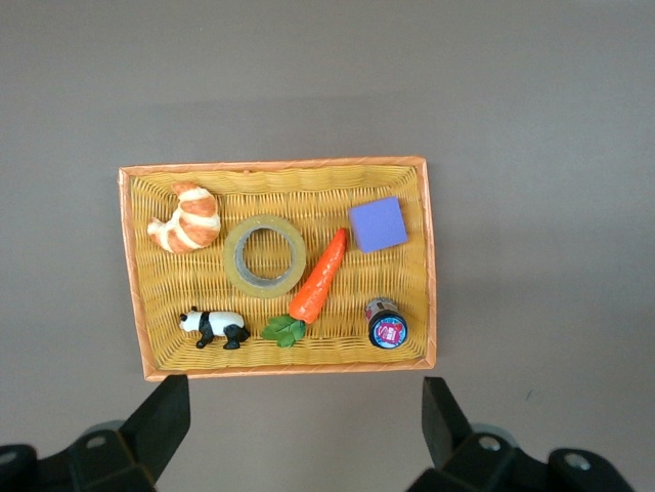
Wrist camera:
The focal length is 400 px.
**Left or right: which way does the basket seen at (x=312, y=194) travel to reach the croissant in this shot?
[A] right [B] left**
[B]

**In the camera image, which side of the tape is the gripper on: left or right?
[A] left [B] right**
[B]

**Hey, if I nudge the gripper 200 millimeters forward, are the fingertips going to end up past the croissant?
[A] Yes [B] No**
[B]

